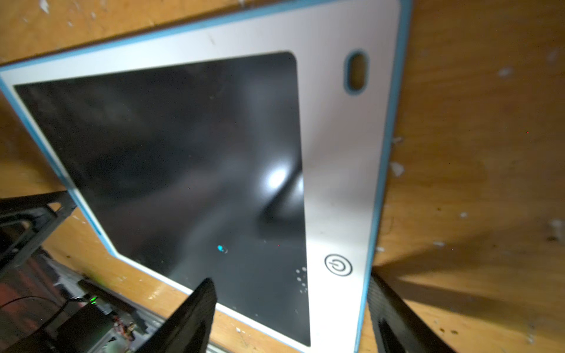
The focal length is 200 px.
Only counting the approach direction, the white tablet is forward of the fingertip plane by 23 mm.
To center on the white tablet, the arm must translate left.
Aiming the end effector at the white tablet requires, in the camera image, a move up.
